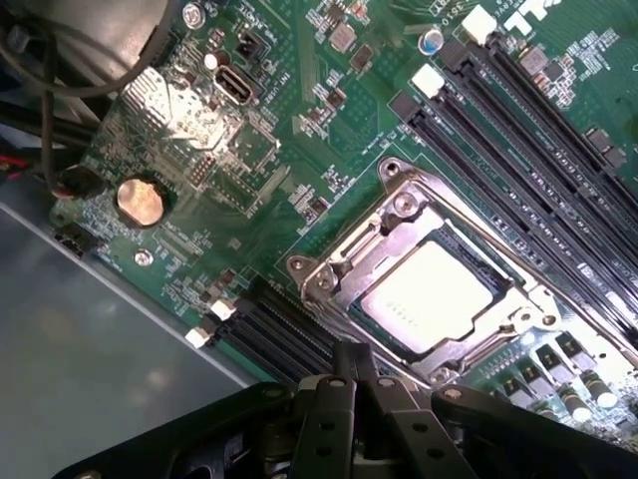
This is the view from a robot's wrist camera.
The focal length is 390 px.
Q: Say which is more distant from the camera: the spot at (542, 438) or the cpu cover at (398, 210).
A: The cpu cover at (398, 210) lies farther out.
Q: Please identify which of the spot at (426, 89) and the spot at (322, 371) is nearest the camera.
A: It looks like the spot at (426, 89) is nearer.
Q: Work out how far the spot at (339, 279) is from the camera's viewpoint. (Unit: meters) Round it.
A: Around 0.16 metres.
Q: At what distance from the camera does the spot at (272, 251) appear? (Unit: meters) Round it.
A: Estimated at 0.17 metres.
Q: What's the depth to the spot at (392, 236)? (Unit: meters) Round it.
A: That's 0.15 metres.
